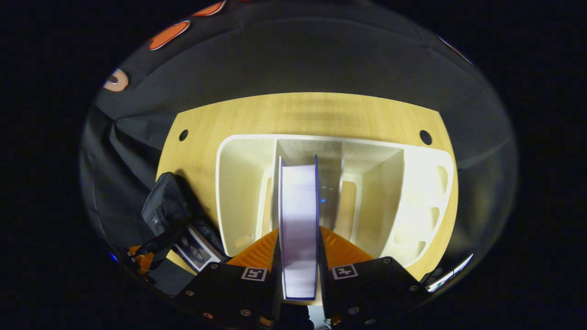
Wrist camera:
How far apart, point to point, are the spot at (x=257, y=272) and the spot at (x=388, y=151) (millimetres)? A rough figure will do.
roughly 191 millimeters

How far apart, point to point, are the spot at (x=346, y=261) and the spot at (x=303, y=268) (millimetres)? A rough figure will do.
roughly 56 millimeters

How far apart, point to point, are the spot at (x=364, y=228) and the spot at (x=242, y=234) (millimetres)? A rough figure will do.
roughly 251 millimeters

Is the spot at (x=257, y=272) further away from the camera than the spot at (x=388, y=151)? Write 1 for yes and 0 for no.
0

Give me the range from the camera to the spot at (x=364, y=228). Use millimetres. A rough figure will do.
roughly 247 millimeters

